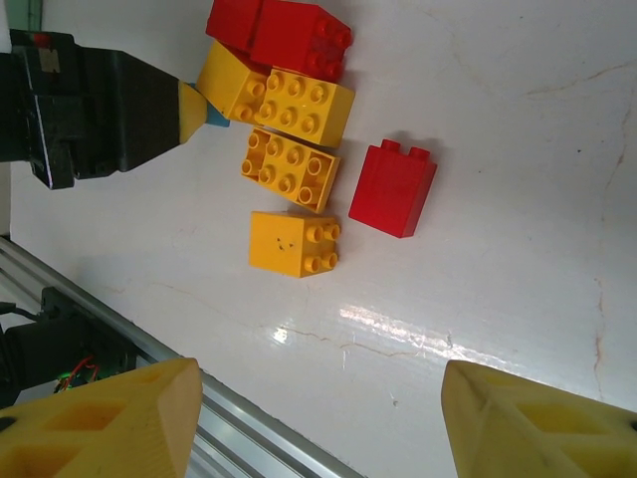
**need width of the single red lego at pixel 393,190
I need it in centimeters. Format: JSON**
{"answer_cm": 3.4}

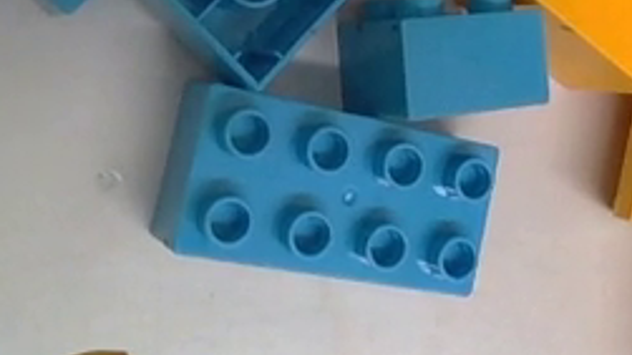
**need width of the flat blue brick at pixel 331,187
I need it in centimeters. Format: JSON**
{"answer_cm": 3.1}

